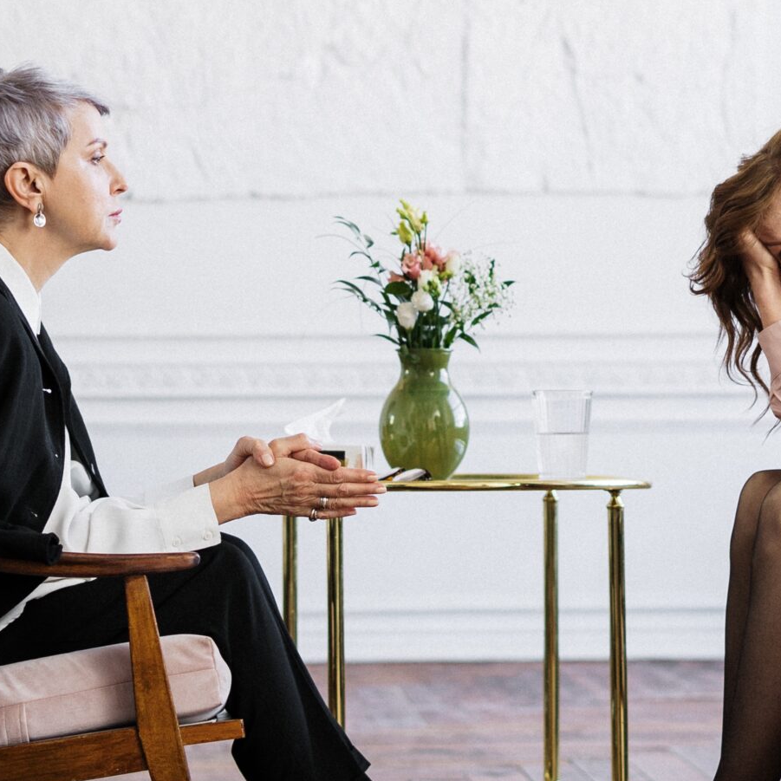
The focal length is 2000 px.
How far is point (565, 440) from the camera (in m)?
3.32
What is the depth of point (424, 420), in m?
3.35
